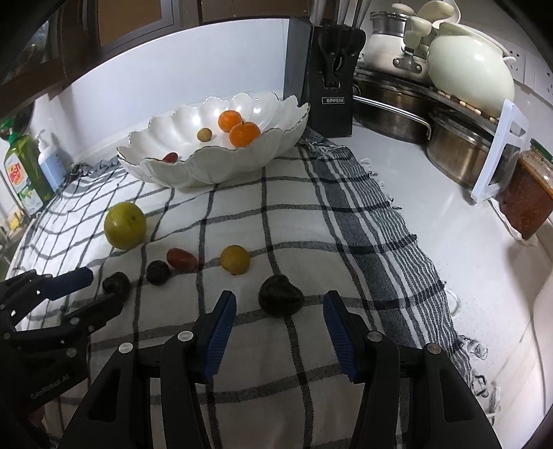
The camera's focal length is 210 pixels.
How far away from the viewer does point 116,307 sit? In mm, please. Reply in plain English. Looks like 120mm.
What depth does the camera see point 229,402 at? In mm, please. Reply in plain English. 100mm.
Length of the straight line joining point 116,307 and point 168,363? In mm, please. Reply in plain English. My estimate is 105mm.
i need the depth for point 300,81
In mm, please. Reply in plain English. 274mm.
